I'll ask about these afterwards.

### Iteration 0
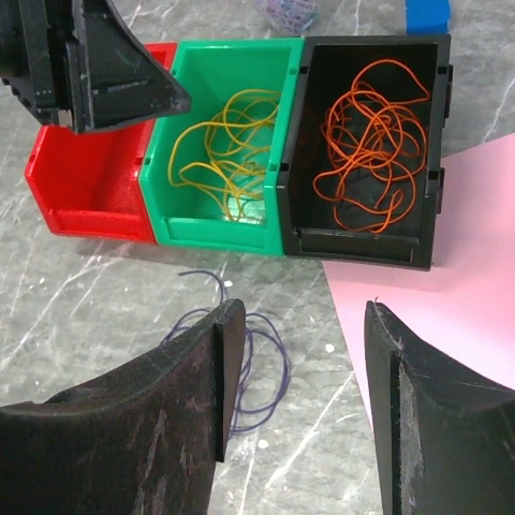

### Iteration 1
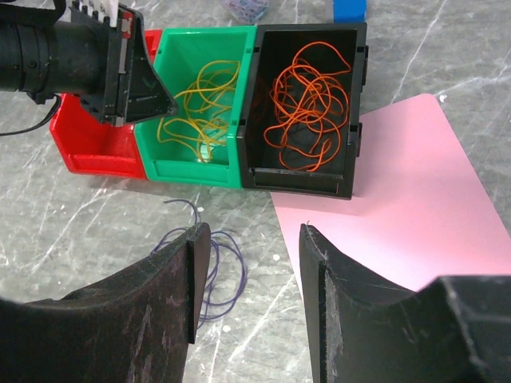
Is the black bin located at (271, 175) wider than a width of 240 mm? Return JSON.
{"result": false}
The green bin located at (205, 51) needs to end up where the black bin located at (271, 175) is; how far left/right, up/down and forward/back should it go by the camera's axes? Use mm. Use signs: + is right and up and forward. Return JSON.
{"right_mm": 82, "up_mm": -158, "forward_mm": -60}
